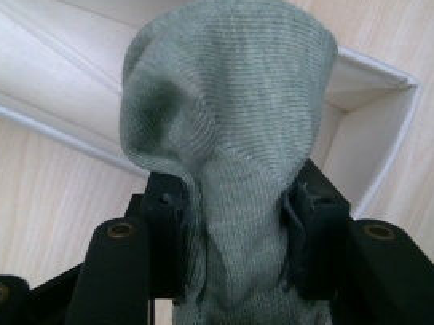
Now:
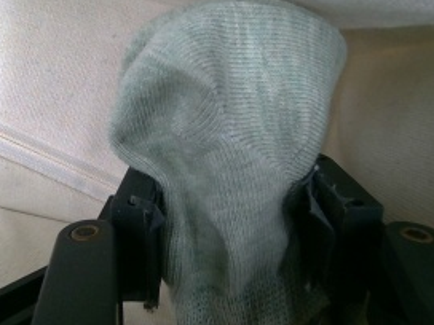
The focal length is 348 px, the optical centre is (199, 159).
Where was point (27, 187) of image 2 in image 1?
hidden
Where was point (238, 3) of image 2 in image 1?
moved
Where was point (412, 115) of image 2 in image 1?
[366, 126]
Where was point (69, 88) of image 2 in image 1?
hidden
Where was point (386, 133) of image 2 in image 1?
[357, 135]
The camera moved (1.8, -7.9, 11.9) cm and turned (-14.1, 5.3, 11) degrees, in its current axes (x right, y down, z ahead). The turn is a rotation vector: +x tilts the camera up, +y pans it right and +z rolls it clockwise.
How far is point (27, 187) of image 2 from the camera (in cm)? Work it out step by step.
Same point in image 1: hidden, so can't triangulate
Estimated depth: about 14.9 cm
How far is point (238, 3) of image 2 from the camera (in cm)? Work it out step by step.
Same point in image 1: it moved, so can't triangulate
Estimated depth: about 8.1 cm
